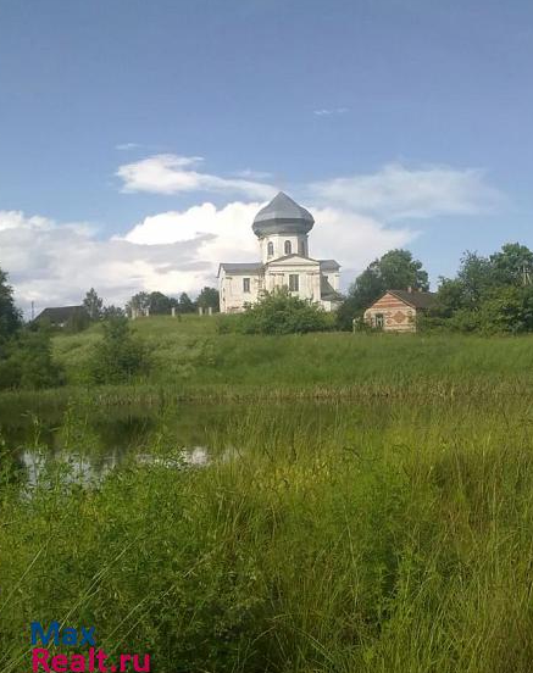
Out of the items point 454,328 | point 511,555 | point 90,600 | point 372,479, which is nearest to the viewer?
point 90,600

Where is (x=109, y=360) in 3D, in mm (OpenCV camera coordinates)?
(-7021, 1062, 31356)

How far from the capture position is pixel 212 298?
64.6 m

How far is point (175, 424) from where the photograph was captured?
13.2 metres

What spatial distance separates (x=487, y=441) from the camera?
5459 mm

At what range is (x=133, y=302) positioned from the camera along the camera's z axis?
67.6m

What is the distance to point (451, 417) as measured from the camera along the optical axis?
6.59 metres

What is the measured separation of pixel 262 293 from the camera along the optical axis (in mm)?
44054

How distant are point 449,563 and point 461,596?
512 mm

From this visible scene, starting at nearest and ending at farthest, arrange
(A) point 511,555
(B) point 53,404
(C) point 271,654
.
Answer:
(C) point 271,654
(A) point 511,555
(B) point 53,404

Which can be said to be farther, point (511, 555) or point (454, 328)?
point (454, 328)

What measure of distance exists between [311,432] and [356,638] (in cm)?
403

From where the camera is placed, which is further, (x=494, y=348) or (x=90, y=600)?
(x=494, y=348)

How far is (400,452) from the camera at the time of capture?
4.81 m

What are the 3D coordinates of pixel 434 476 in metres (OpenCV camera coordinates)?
(1.17, 0.97, 4.88)

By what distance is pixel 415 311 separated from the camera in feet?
138

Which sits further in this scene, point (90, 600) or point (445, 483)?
point (445, 483)

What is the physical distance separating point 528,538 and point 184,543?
1821 mm

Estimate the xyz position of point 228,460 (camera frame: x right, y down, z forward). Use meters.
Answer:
(-0.27, 0.88, 4.99)

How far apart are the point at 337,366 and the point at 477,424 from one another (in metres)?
23.7

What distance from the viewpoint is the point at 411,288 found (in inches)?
2020

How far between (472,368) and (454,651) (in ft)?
89.1

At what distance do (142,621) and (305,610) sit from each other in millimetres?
926
